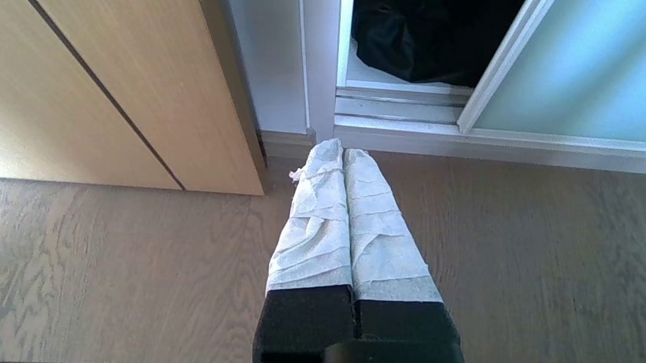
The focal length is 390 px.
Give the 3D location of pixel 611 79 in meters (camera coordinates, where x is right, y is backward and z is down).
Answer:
(0.429, -0.603, -0.152)

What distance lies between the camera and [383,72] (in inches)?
30.76

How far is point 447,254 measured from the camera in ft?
2.426

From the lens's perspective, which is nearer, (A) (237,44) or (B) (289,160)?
(A) (237,44)

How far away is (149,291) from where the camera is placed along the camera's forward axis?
27.39 inches

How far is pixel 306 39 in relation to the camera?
21.09 inches

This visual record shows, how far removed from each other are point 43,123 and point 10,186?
0.352 meters

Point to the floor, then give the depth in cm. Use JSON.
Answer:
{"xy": [96, 263], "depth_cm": 71.3}

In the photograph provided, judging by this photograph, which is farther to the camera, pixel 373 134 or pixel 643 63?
pixel 373 134

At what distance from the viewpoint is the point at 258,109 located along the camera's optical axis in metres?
0.684

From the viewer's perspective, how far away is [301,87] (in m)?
0.627

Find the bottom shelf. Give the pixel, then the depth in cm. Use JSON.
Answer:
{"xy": [364, 75], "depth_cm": 79.5}

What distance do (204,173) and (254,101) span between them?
0.153 meters

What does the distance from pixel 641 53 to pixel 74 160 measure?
880mm

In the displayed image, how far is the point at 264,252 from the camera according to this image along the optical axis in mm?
731

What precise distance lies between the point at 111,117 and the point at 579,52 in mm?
647

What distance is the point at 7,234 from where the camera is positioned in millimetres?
730

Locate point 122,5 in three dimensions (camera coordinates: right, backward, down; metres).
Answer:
(-0.178, -0.331, -0.156)

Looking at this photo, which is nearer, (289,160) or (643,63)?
(643,63)
